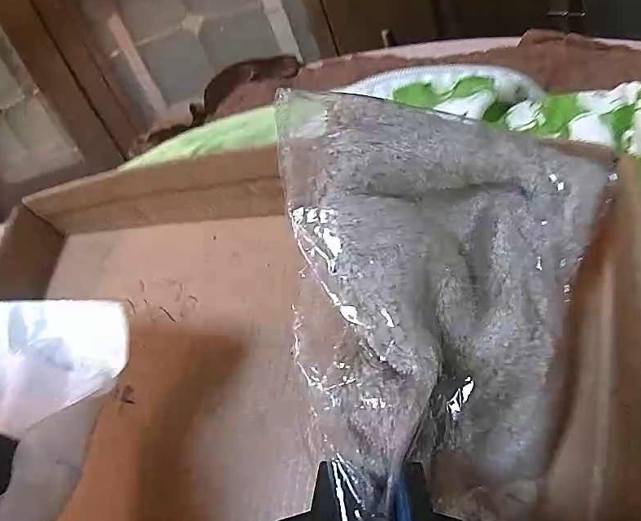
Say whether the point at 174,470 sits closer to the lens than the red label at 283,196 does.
I'd need a view that shows the red label, and this one doesn't.
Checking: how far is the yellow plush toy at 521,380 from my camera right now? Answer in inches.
There isn't a yellow plush toy in this view.
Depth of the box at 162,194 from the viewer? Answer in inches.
9.0 in
